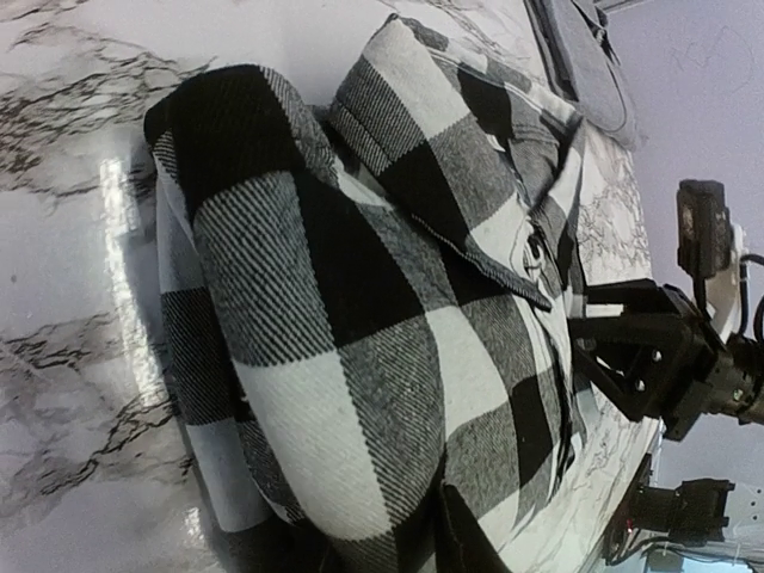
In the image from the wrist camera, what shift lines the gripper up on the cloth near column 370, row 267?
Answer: Left: 5 millimeters; up: 58 millimeters.
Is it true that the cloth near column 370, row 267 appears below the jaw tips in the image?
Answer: No.
